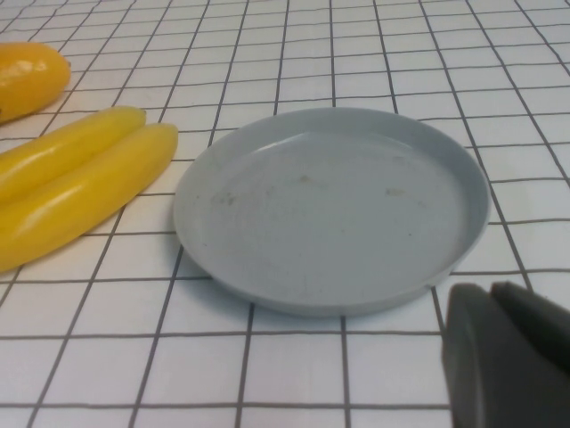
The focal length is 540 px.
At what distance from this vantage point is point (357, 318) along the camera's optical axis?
285mm

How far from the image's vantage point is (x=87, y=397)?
26.7cm

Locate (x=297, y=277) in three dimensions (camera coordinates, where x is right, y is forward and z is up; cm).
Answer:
(0.8, 30.9, -3.0)

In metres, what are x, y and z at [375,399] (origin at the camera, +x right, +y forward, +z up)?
(0.042, 0.250, -0.080)

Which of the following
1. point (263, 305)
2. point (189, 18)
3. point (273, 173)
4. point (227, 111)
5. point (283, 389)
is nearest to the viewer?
point (283, 389)

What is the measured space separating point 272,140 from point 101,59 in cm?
26.3

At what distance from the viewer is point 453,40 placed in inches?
20.48

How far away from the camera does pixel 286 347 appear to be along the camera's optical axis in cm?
27.6

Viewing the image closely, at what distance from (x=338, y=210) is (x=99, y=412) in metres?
0.181

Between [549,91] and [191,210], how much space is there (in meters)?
0.302

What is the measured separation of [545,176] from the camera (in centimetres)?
35.8

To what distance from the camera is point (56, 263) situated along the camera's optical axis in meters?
0.339

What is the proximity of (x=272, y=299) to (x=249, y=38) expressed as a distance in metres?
0.375

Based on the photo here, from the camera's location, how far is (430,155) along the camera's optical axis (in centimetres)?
37.5

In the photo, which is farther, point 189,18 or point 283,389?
point 189,18

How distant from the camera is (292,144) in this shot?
40.9 cm

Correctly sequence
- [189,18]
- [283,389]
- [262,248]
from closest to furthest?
1. [283,389]
2. [262,248]
3. [189,18]

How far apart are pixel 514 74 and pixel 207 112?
26.1 cm

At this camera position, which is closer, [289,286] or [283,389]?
[283,389]

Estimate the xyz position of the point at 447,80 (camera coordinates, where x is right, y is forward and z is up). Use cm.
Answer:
(14.0, 46.4, 12.4)

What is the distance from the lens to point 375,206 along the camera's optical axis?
34.8 centimetres

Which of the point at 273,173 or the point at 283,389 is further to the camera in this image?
the point at 273,173

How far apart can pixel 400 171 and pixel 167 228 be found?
0.162m
